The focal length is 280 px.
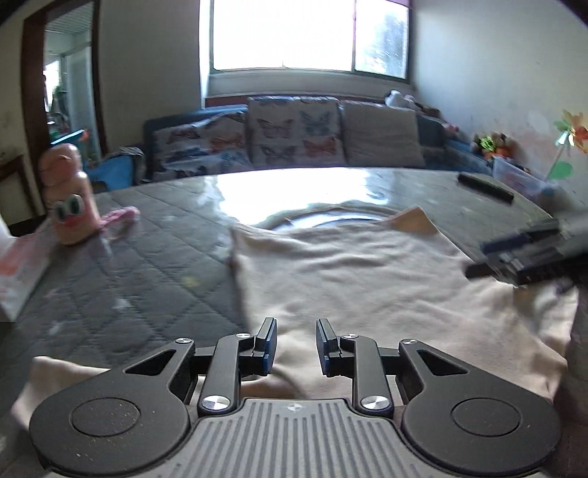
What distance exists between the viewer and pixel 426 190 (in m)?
0.499

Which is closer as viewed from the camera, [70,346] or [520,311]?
[70,346]

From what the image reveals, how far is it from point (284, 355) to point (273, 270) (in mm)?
107

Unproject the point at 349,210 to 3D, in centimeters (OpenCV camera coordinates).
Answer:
(8.0, -7.3, 40.4)

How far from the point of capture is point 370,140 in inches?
67.22

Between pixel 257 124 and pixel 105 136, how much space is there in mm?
1186

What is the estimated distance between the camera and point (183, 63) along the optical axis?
1.399 metres

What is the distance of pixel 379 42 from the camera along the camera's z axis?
2104 millimetres

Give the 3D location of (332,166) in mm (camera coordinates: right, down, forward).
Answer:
(234, -597, 1691)

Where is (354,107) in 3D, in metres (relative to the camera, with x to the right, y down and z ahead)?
(0.396, -1.037, 1.638)

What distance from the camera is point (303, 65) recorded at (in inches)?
85.86

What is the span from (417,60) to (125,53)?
272.2 centimetres

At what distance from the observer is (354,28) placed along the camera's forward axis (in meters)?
1.984

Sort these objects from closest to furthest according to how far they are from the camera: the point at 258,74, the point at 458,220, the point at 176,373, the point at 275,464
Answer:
the point at 275,464 → the point at 176,373 → the point at 458,220 → the point at 258,74

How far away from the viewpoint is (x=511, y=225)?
1.299ft

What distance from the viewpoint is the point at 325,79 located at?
2192 mm

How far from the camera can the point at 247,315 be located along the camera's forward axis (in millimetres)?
231

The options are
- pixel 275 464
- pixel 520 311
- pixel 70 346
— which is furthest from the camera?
pixel 520 311

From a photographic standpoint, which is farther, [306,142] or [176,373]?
[306,142]

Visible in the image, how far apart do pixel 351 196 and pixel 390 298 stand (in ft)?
0.804

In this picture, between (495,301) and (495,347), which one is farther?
(495,301)

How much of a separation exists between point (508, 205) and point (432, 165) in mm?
1562

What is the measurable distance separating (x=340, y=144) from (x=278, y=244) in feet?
5.285
